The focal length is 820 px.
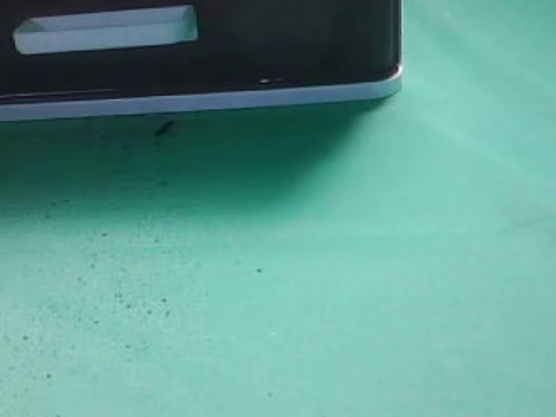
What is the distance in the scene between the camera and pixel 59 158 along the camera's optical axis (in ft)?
1.528

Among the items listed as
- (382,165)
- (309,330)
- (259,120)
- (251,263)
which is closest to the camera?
(309,330)

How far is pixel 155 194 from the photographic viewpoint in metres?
0.423

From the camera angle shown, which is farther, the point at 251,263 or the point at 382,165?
the point at 382,165

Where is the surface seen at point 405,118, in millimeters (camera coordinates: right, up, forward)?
(70, 49, 453)

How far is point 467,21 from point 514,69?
7.9 centimetres

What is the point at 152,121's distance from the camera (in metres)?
0.490

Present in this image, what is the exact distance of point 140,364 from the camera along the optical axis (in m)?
0.321

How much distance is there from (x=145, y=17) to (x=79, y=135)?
81mm

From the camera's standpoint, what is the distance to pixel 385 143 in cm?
43.4

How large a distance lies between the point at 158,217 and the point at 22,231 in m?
0.068

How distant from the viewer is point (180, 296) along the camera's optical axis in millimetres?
352

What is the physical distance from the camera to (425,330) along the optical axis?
12.45 inches

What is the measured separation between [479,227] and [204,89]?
0.643ft

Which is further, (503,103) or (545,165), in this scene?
(503,103)

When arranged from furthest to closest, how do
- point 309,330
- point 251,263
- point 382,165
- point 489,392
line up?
point 382,165 > point 251,263 > point 309,330 > point 489,392

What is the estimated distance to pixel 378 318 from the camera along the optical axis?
1.067 ft

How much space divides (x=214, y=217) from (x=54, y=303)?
0.281 feet

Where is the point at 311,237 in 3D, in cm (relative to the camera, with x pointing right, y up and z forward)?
(1.5, -1.3, 37.5)

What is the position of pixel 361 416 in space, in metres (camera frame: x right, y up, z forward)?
(0.029, -0.073, 0.285)

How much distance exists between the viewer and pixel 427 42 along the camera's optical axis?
0.529 metres

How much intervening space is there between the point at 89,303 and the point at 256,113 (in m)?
0.172

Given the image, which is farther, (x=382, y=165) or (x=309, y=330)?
(x=382, y=165)
